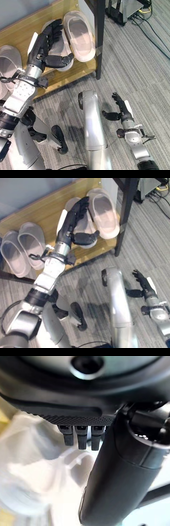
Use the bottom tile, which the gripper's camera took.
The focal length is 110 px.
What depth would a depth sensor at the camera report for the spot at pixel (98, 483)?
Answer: 6.7 centimetres
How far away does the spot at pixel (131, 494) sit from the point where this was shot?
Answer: 6.0 centimetres
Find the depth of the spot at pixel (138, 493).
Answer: 5.9 centimetres
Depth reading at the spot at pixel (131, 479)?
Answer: 5.4 centimetres
